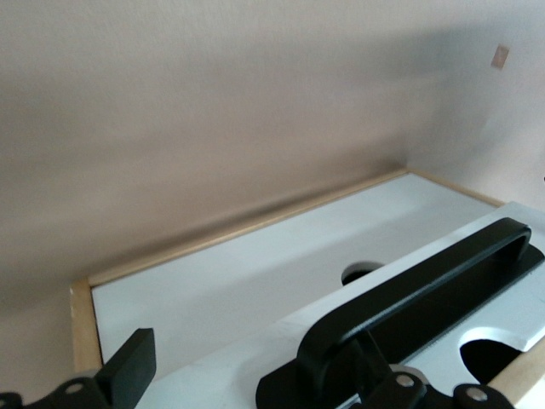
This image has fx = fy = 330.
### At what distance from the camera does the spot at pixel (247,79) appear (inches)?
9.4in

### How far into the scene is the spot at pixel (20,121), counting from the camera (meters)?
0.180m

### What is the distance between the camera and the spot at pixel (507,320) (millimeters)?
177mm

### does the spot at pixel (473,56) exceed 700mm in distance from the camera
no

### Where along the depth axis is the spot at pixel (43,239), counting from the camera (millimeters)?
211mm

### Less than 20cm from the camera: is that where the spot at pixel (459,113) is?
no

